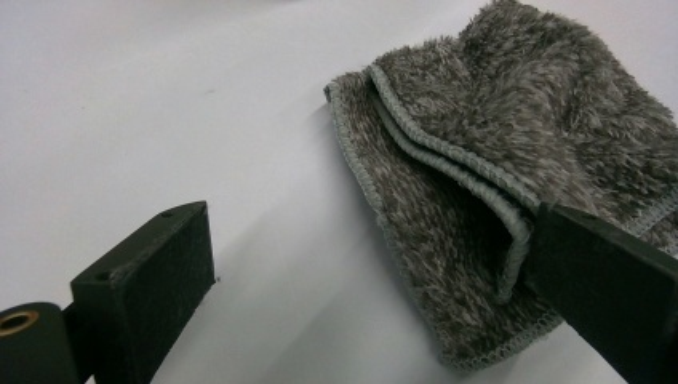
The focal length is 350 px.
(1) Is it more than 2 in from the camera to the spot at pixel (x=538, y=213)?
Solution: yes
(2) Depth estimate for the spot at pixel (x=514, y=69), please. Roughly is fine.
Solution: about 5 in
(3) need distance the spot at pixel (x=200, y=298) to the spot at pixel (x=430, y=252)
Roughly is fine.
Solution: about 3 in
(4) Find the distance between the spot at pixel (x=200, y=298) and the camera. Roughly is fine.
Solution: about 3 in
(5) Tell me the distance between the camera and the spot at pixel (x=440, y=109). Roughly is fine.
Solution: about 6 in
